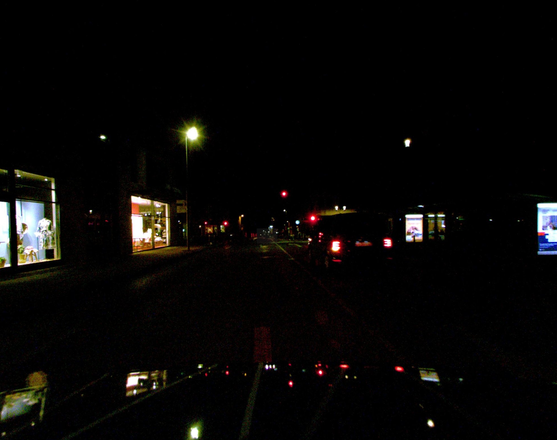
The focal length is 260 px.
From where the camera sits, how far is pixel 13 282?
7.13 metres

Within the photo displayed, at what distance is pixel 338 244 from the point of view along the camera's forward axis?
7.47 meters

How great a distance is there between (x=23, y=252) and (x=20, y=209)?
168cm

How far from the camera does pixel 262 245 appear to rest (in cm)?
2540

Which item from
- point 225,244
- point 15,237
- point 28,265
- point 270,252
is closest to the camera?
point 15,237

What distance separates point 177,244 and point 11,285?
1559 cm

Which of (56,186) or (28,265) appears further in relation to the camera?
(56,186)

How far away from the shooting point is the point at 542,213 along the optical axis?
10.0 metres

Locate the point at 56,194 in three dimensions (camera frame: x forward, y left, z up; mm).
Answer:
(9631, 8790, 988)

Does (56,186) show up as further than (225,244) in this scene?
No

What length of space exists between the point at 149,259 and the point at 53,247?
162 inches

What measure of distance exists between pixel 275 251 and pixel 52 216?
1244cm

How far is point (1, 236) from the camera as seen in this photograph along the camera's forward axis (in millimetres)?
8177

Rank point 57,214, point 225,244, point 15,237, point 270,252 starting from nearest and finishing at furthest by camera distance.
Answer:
point 15,237 → point 57,214 → point 270,252 → point 225,244

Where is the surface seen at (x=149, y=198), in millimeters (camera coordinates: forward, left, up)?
(17387, 9019, 1458)

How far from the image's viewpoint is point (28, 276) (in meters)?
8.10

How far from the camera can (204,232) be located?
5221cm

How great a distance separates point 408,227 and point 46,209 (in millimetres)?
20538

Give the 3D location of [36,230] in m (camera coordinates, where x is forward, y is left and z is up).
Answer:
(9.28, 9.38, -0.40)

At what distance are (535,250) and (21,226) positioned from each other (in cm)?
1897

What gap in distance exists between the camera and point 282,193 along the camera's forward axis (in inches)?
1345

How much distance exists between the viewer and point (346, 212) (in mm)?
38827
